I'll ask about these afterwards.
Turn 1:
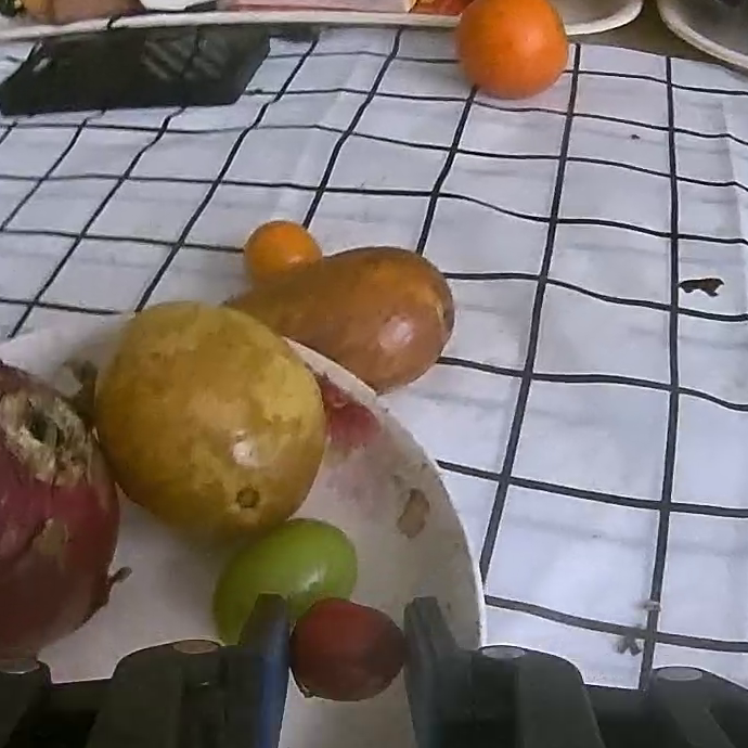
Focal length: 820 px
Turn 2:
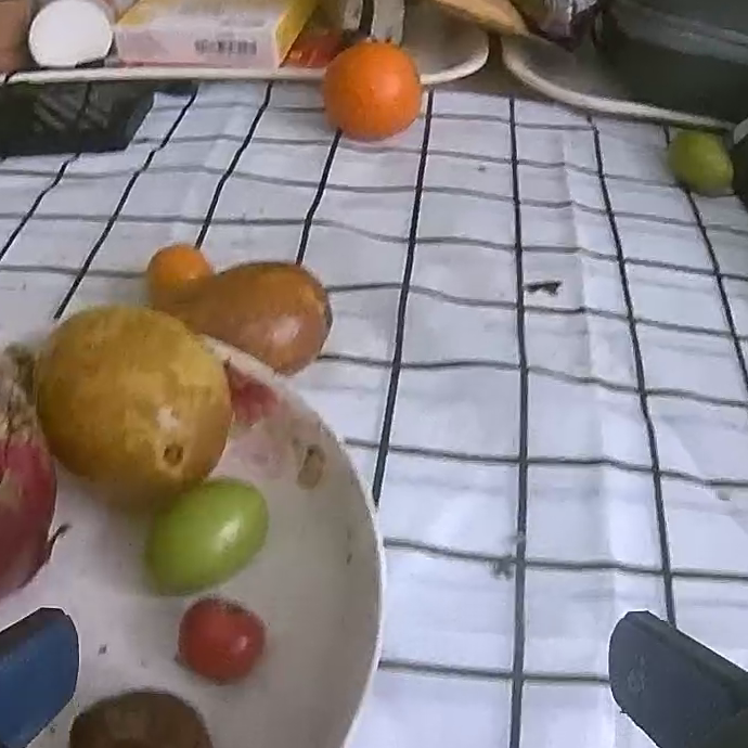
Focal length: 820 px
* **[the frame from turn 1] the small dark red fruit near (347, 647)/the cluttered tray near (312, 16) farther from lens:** cluttered tray
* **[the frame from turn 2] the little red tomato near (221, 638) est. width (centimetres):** 2.3
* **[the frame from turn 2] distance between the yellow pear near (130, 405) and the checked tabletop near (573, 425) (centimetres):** 14.9
